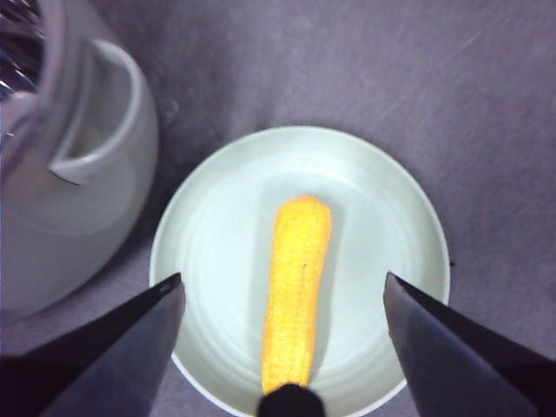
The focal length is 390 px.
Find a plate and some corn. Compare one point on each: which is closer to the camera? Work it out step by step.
Plate: pixel (213, 238), depth ≈ 29.5 cm
Corn: pixel (304, 221), depth ≈ 25.7 cm
Comparison: 25.7 < 29.5
Closer to the camera: corn
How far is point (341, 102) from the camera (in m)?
0.322
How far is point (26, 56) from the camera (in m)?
0.300
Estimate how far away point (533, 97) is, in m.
0.307
